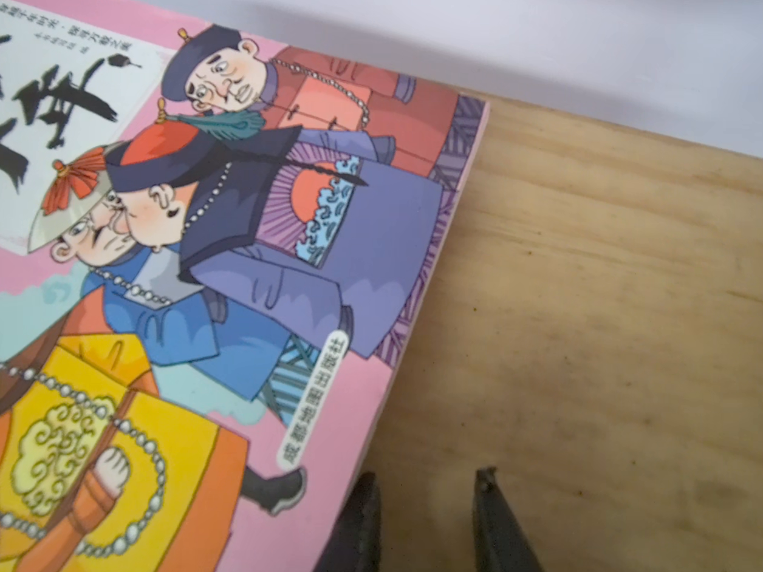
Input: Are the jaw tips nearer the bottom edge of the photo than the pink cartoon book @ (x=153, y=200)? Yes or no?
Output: yes
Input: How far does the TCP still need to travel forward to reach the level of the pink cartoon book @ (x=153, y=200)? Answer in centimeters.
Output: 4.3 cm
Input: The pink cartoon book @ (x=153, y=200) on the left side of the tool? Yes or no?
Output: yes
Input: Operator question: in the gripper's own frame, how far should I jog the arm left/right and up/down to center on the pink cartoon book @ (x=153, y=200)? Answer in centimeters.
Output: left: 7.3 cm / up: 5.3 cm
